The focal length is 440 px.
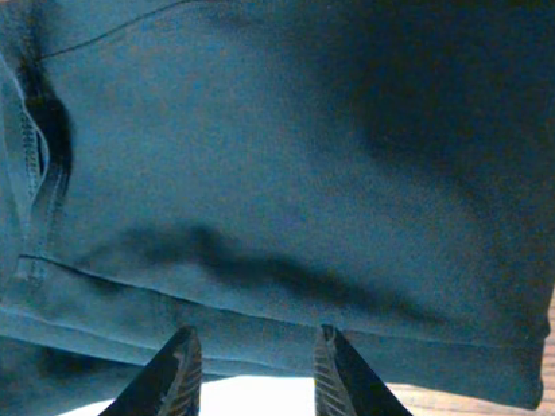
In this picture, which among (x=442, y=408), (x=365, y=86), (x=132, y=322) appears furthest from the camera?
(x=442, y=408)

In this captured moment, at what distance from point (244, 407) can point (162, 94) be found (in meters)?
0.153

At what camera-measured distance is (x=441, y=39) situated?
0.507 ft

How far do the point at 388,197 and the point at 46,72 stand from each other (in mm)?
144

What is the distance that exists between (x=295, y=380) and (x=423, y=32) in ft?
0.519

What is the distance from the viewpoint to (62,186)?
0.600ft

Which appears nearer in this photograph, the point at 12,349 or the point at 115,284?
the point at 115,284

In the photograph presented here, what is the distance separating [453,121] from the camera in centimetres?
15.8

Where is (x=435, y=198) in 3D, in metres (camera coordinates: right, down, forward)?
(0.056, -0.003, 0.158)

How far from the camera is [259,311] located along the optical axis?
0.175 metres

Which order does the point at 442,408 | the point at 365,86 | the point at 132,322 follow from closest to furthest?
the point at 365,86
the point at 132,322
the point at 442,408

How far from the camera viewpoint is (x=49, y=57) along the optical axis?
170mm

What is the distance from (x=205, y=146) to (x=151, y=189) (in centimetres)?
3.0

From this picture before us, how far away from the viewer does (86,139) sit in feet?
0.583

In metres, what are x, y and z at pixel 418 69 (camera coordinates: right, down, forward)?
(0.050, -0.050, 0.157)

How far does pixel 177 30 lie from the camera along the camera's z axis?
0.525ft

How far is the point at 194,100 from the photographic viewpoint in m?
0.166

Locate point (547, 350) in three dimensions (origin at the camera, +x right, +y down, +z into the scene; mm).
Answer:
(114, 60, 190)

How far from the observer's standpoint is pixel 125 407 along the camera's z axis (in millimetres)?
60

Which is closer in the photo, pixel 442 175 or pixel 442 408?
pixel 442 175

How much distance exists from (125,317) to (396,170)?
0.125m

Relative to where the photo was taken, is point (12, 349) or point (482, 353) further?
point (12, 349)

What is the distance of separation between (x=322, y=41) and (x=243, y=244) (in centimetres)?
8.3
